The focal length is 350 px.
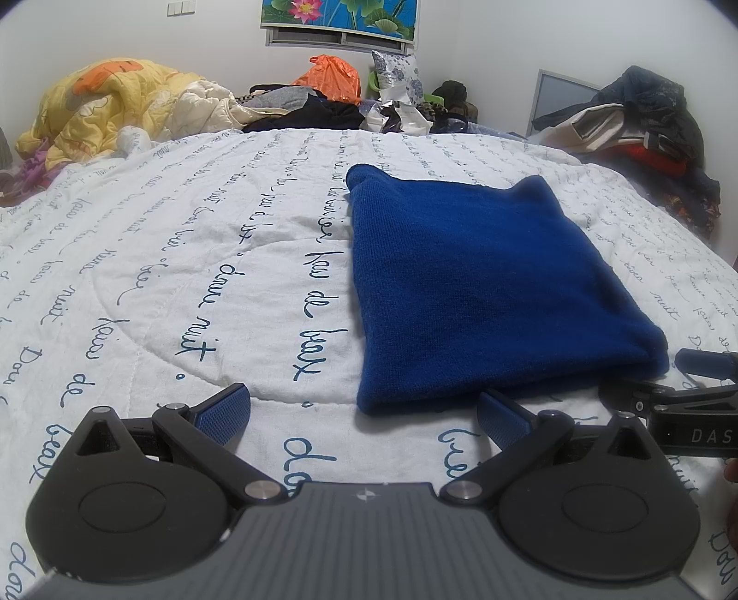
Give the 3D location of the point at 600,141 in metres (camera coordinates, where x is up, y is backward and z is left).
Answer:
(0.817, -1.232, -1.163)

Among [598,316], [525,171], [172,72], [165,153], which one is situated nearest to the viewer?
[598,316]

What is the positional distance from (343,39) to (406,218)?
8.091 ft

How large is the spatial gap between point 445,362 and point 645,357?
0.456 feet

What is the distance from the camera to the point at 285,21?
1589 millimetres

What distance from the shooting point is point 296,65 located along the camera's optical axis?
1.840 metres

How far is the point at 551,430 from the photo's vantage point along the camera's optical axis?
0.261 ft

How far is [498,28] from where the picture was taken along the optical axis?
1867mm

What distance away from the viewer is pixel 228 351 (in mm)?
168

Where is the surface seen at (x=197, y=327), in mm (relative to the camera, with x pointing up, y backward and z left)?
(-11, -179, 94)

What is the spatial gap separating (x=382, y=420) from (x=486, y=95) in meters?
2.982

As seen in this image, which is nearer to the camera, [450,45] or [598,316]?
[598,316]

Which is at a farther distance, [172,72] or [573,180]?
[172,72]

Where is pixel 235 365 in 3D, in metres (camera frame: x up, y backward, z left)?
(-0.028, -0.161, 0.064)

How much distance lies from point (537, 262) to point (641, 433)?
0.528 ft

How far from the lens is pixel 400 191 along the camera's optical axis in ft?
1.022

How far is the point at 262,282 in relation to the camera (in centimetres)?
21.9

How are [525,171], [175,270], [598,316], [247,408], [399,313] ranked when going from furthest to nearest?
[525,171], [175,270], [598,316], [399,313], [247,408]

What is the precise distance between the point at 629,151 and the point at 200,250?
1.877 metres

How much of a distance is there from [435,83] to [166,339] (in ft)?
10.022

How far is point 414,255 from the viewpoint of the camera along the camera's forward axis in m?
0.192

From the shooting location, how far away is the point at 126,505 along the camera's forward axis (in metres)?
0.046

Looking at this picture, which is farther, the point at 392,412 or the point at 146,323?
the point at 146,323
